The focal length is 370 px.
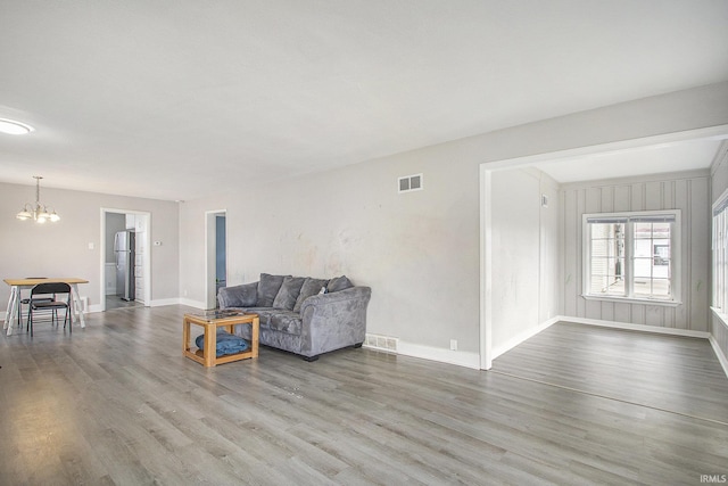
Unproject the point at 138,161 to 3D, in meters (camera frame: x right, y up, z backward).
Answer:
(-3.12, 1.13, -5.09)

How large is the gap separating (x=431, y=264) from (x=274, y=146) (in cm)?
236

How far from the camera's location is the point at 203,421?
277 centimetres

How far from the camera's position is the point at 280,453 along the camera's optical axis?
235cm

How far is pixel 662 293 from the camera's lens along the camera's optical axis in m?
6.05

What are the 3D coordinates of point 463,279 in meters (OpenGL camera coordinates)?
(1.11, -0.41, -4.13)

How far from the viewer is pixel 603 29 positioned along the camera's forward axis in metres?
2.13

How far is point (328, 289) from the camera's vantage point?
500 centimetres

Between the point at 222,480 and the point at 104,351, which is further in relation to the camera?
the point at 104,351

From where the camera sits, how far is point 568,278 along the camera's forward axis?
22.6ft

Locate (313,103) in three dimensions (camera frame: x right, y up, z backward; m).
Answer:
(-0.44, 1.21, -3.19)

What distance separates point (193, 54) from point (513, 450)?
129 inches

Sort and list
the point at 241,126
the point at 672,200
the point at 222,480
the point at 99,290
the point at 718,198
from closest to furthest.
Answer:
the point at 222,480
the point at 241,126
the point at 718,198
the point at 672,200
the point at 99,290

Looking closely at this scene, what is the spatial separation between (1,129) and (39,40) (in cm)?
217

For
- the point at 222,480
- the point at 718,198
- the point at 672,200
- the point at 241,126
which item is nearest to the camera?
the point at 222,480

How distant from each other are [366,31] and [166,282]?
332 inches

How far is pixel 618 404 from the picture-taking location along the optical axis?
3.11 meters

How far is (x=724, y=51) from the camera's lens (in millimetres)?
2344

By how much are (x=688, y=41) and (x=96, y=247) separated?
9.50 m

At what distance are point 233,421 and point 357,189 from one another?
3.34 m

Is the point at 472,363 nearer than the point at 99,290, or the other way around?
the point at 472,363

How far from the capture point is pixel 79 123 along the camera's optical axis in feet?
11.9

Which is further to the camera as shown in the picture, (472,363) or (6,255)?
(6,255)
